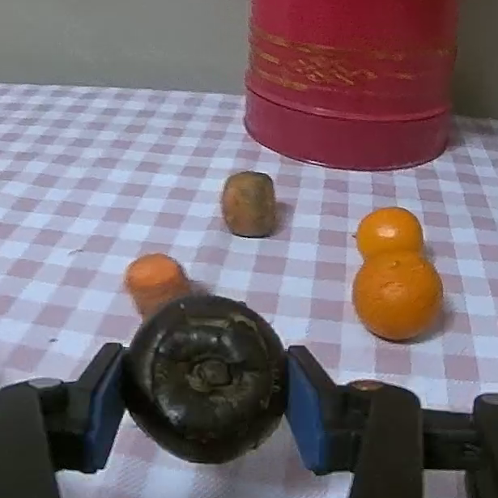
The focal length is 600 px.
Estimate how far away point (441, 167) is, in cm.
39.0
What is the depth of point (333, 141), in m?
0.379
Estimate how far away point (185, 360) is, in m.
0.130
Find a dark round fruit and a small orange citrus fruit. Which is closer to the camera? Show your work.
Dark round fruit: pixel (204, 376), depth ≈ 12.9 cm
Small orange citrus fruit: pixel (397, 289), depth ≈ 23.3 cm
Comparison: 12.9 < 23.3
Answer: dark round fruit
